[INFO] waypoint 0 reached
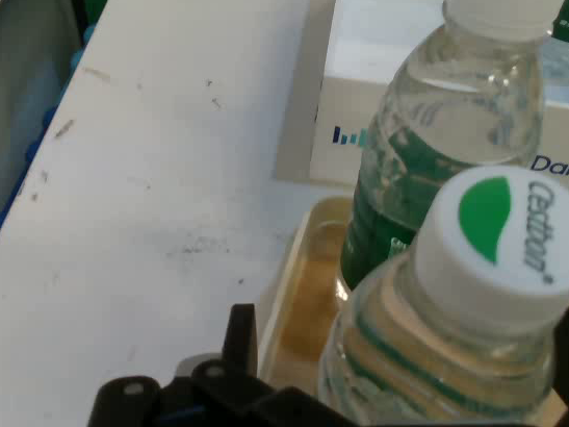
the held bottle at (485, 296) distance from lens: 4.6 in.
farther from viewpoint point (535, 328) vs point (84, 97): Point (84, 97).
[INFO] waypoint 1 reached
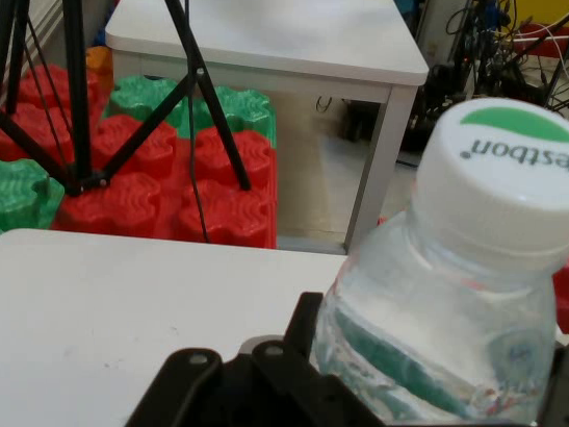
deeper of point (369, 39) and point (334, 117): Point (334, 117).
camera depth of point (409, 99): 47.0 in.
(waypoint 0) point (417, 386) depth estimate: 5.8 in.
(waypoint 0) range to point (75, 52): 40.8 in.
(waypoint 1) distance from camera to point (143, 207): 32.6 in.
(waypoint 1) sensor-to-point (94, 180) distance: 32.7 in.
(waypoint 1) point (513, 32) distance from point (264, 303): 82.3 in.
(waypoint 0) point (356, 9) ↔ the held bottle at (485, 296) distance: 16.2 in.
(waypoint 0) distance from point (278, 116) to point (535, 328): 12.3 in.
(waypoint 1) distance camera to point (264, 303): 25.2 in.
